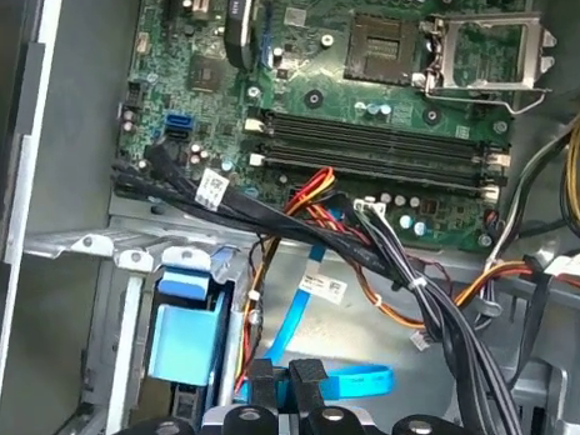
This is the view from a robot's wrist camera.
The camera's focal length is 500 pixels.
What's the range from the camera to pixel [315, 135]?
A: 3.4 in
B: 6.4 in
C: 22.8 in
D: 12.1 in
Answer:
D: 12.1 in
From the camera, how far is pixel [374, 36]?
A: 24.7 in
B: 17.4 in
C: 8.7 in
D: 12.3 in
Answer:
D: 12.3 in
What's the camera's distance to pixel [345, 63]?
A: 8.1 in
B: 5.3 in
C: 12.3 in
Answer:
C: 12.3 in
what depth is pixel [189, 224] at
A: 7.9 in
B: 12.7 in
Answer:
B: 12.7 in
